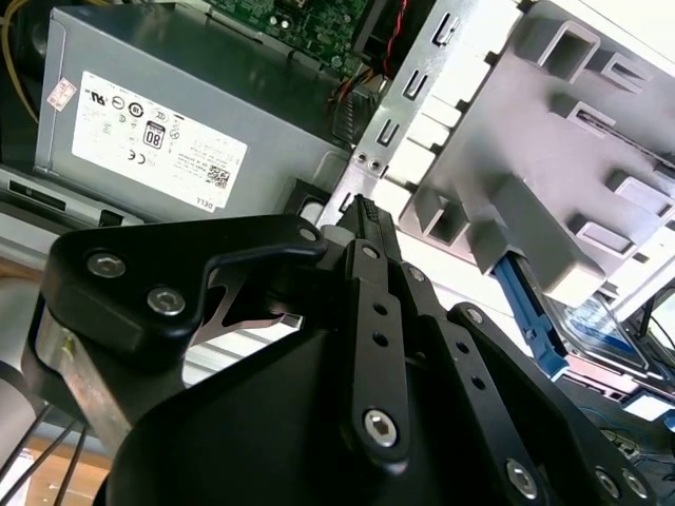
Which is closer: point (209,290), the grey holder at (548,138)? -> Point (209,290)
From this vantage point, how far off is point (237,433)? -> 6.0 centimeters
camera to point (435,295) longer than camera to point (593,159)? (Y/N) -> N
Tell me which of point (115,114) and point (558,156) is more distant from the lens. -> Point (558,156)
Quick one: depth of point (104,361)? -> 7.1 centimeters
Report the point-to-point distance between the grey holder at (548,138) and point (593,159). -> 4.5 centimeters
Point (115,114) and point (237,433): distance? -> 18.1 centimeters
